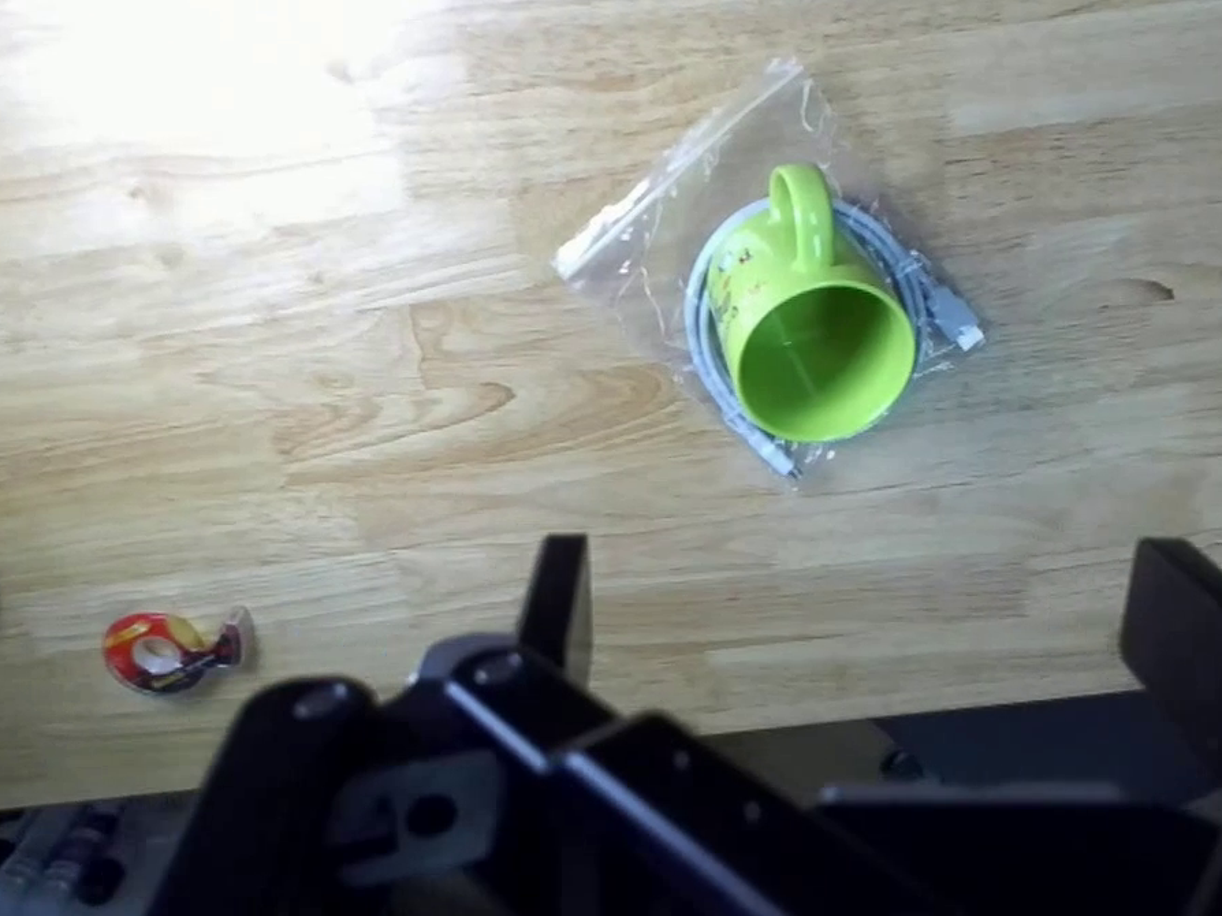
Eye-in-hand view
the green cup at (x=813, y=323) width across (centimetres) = 7.6
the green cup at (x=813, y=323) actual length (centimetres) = 11.9
